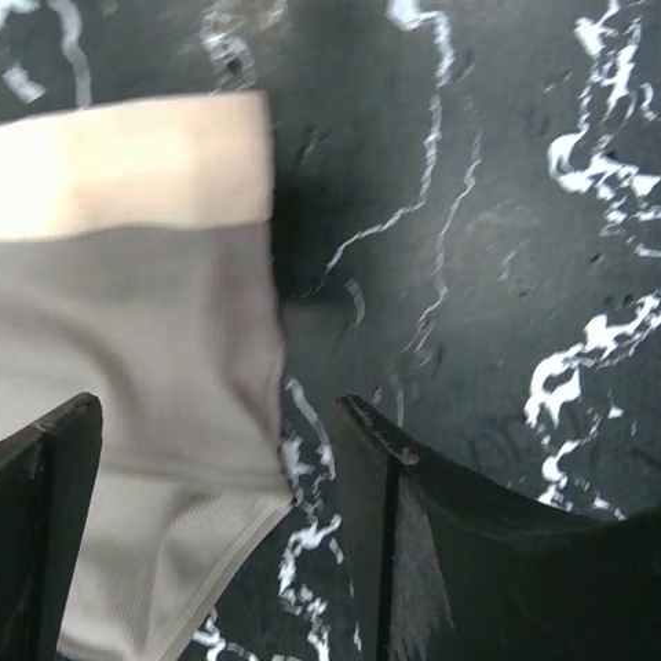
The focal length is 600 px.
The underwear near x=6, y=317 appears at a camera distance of 199 mm.
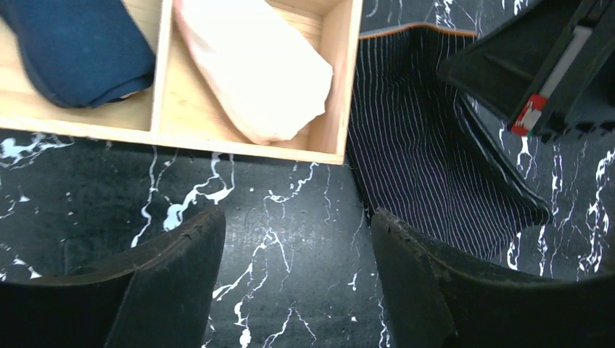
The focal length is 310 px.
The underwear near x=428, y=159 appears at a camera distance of 294 mm.
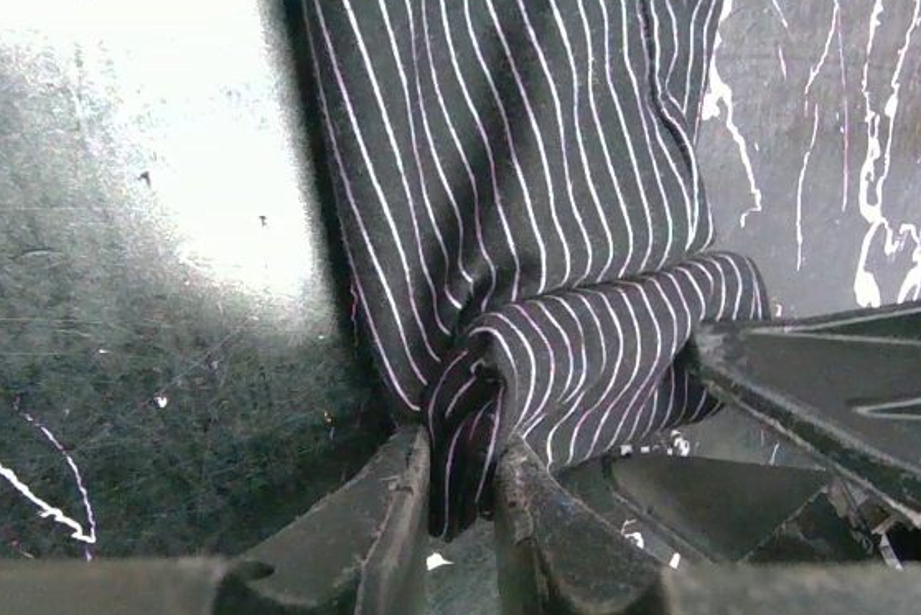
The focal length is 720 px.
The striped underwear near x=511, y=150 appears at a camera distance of 144 mm.
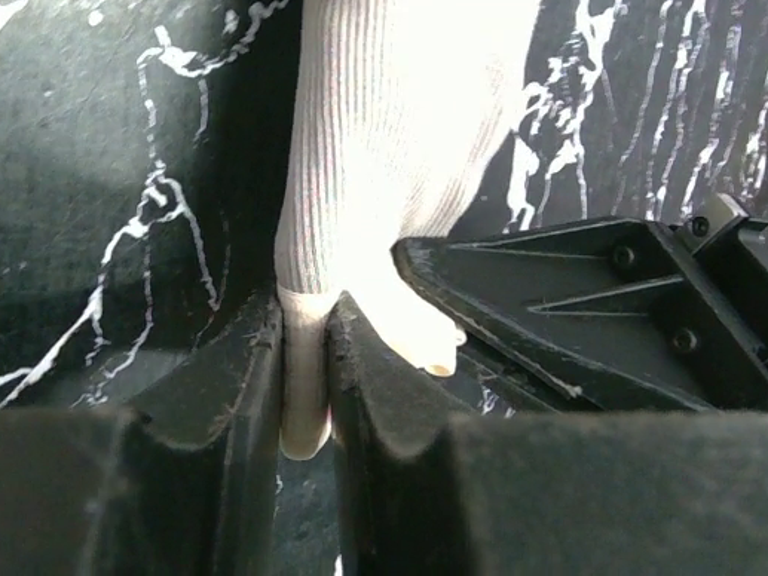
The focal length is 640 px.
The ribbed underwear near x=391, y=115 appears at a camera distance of 143 mm.
